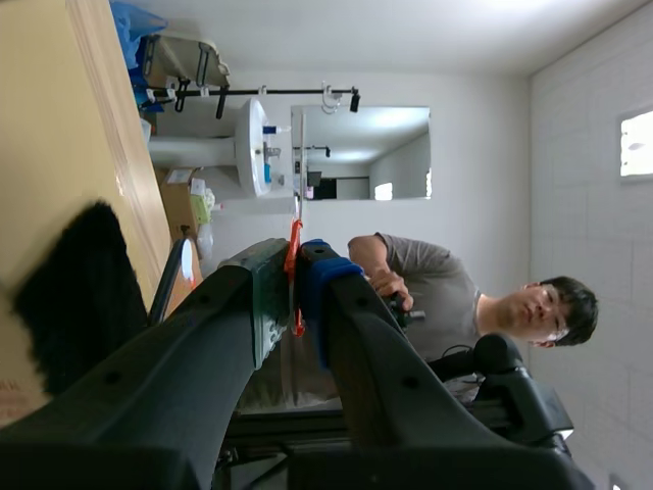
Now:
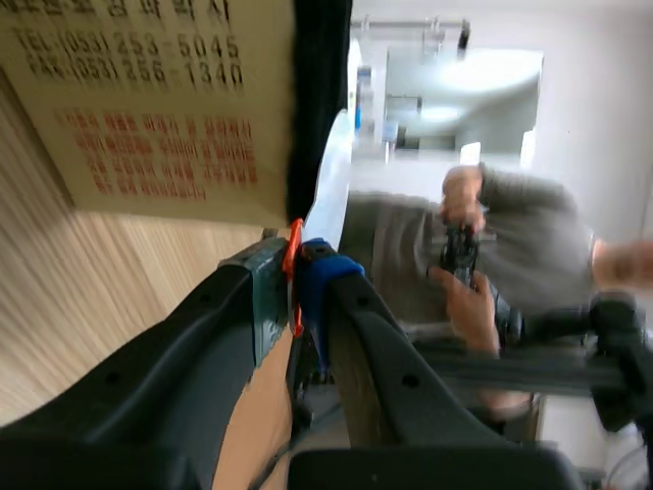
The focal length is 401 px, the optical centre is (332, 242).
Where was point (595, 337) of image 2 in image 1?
[482, 377]
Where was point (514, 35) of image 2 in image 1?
[403, 92]
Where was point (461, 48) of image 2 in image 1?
[353, 111]
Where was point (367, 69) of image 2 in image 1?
[272, 127]
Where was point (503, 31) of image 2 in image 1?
[393, 89]
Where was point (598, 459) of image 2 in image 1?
hidden
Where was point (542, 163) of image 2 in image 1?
[441, 208]
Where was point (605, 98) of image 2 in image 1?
[485, 144]
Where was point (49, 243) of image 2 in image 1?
out of view
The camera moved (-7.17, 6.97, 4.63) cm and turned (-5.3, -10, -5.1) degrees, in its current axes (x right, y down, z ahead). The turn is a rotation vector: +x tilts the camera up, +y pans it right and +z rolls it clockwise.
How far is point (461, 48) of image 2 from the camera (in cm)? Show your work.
Match in image 1: (353, 111)
Lens distortion: small
Corrected for the turn = (353, 111) rotated by (5.3, 10, 5.1) degrees = (441, 70)
Parallax in y = 70 − 48 = 22 px
Pixels from centre = 70 − 242 = -172 px
Depth = (focal length × move down − pixels from centre × move ahead) ÷ parallax = (401 × 6.97 − (-172) × 4.63) ÷ 22 = (2794.97 − (-796.36)) ÷ 22 = 3591.33 ÷ 22 = 163.2 cm
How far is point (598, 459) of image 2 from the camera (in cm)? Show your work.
Match in image 1: hidden, so can't triangulate
Depth ≈ 224.4 cm
